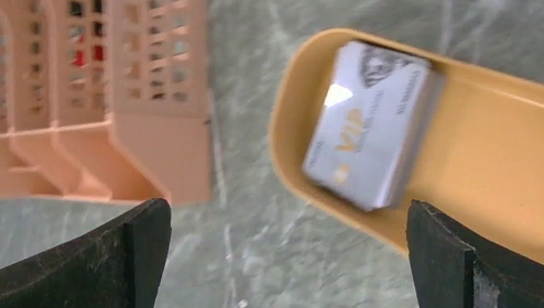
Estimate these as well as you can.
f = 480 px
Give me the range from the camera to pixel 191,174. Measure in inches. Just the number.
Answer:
15.3
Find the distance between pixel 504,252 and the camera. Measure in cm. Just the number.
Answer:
9.5
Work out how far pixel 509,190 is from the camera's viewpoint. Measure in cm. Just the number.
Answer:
24.6
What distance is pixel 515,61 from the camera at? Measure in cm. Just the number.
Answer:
24.7
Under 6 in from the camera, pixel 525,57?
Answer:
No
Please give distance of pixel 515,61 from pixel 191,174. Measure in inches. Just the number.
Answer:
9.9
